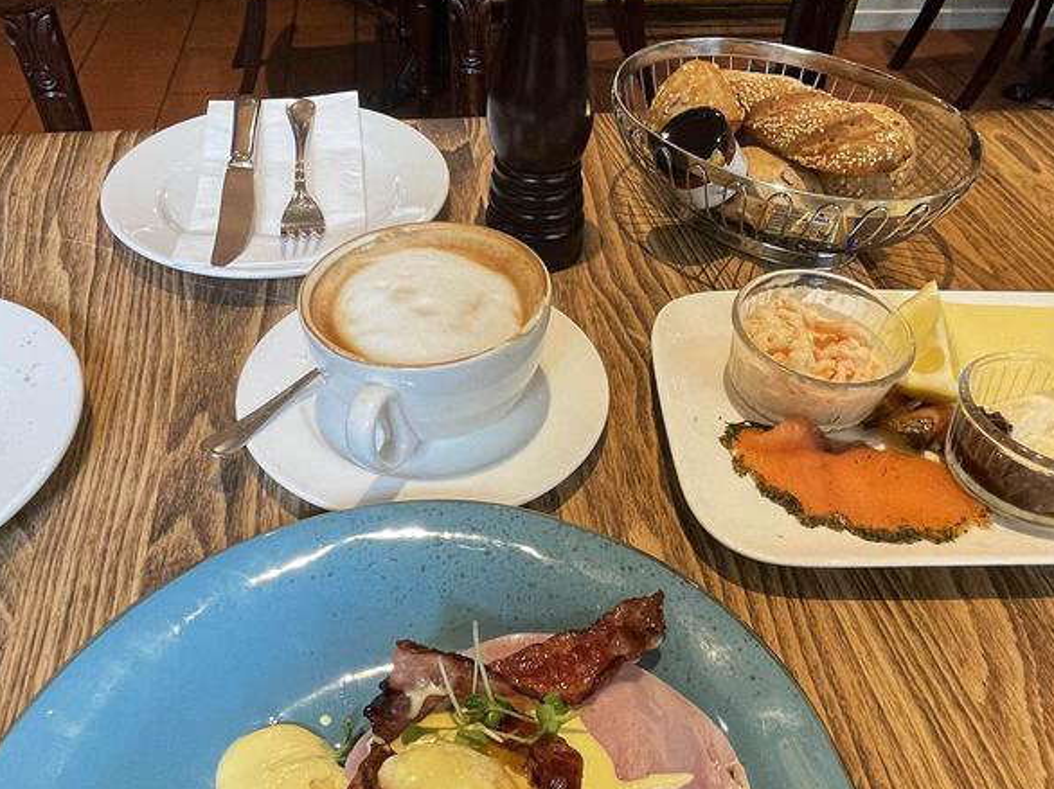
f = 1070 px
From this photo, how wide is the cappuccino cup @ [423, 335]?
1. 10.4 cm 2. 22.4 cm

1

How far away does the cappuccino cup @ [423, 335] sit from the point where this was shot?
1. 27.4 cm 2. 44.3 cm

2

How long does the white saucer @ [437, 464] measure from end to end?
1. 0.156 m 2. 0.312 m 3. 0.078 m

1

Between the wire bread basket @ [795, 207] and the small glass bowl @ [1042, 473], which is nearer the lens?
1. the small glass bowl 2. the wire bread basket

1

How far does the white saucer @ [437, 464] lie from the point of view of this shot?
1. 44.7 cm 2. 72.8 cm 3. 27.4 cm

1

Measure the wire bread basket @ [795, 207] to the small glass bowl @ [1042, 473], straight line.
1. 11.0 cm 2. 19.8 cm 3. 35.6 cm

2

